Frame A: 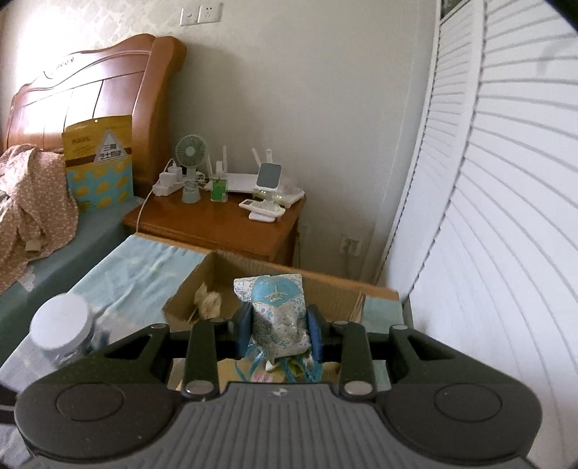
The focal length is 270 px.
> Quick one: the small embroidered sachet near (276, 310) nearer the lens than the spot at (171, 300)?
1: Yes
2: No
1
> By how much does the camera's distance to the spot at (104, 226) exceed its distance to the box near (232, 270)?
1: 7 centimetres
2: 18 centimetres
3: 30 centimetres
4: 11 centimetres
3
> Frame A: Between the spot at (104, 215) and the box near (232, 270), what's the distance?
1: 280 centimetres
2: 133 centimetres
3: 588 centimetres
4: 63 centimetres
4
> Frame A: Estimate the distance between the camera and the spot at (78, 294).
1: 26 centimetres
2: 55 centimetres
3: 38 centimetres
3
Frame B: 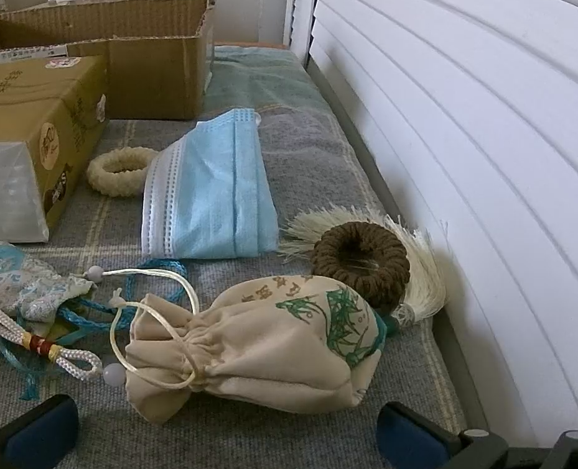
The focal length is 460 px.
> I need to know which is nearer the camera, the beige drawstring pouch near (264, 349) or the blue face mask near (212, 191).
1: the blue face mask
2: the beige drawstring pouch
2
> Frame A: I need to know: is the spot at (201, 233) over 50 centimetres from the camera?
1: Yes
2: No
1
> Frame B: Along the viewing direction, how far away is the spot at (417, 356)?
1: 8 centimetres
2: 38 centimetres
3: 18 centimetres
3
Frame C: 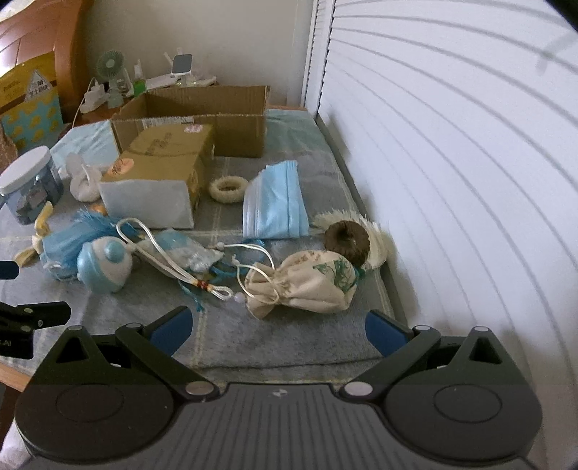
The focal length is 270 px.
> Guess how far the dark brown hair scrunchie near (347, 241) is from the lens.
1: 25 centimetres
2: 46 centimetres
1
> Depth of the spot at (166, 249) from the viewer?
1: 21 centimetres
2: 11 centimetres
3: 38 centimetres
1
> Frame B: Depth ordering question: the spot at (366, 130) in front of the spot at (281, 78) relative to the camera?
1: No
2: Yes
2
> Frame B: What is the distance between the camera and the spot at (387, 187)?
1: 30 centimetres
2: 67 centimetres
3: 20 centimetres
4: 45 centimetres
1
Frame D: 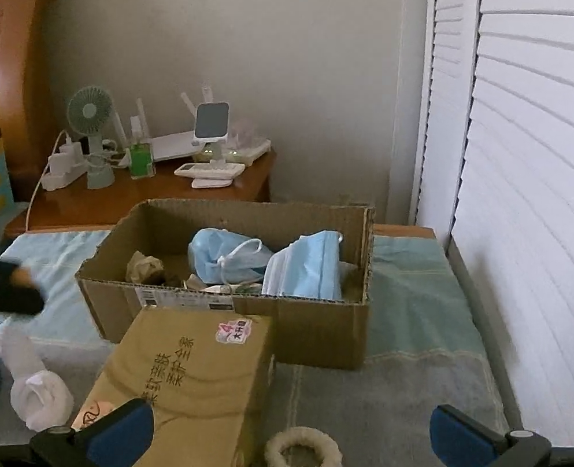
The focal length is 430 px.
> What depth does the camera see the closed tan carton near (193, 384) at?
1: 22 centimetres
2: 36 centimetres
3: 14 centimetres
1
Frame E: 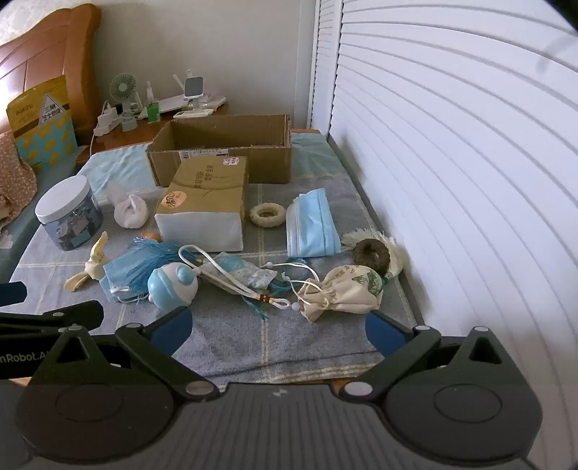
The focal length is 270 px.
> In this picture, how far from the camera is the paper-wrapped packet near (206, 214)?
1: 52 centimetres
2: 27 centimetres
2
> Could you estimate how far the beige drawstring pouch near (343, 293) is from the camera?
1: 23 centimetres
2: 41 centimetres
1
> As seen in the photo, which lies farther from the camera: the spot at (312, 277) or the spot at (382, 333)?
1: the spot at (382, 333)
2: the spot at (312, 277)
2
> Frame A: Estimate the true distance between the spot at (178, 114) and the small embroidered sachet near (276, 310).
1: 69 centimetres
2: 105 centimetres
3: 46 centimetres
2
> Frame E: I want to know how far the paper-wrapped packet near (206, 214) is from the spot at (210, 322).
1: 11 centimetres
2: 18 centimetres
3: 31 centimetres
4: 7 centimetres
1
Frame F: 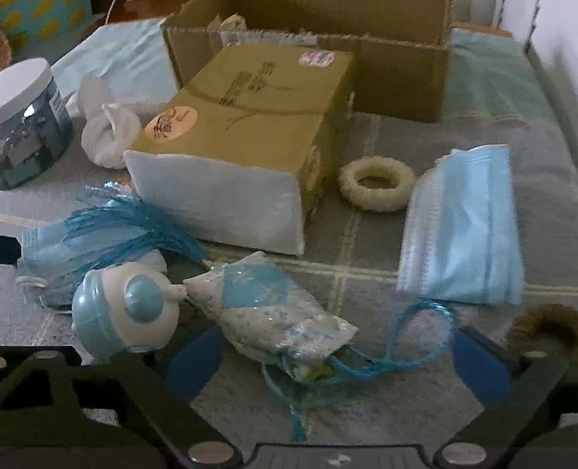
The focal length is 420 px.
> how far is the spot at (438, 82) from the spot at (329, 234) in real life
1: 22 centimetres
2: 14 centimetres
2
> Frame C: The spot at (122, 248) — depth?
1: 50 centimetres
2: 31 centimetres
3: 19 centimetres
3
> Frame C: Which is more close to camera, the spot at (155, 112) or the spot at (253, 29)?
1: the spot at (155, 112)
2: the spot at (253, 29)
1
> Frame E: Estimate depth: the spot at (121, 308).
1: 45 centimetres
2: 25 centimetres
2
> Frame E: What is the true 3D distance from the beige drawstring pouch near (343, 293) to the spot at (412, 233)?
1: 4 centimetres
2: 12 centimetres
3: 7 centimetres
2
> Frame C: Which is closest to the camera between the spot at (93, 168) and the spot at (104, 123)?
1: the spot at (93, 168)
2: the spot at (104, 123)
1
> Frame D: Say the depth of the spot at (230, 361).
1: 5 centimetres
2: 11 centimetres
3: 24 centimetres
3
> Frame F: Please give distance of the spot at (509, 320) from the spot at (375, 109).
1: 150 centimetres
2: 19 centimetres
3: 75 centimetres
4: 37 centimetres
2
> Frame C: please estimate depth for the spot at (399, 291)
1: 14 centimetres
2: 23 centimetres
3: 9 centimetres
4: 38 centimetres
2
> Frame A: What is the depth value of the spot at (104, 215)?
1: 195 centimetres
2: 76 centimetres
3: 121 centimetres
2
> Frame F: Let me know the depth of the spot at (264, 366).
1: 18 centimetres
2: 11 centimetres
1
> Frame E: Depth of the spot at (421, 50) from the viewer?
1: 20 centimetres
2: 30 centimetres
1
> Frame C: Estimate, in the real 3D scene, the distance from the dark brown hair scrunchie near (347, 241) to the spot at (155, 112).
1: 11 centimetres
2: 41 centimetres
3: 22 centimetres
2
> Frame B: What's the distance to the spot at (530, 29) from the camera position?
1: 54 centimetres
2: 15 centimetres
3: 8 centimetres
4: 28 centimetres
2
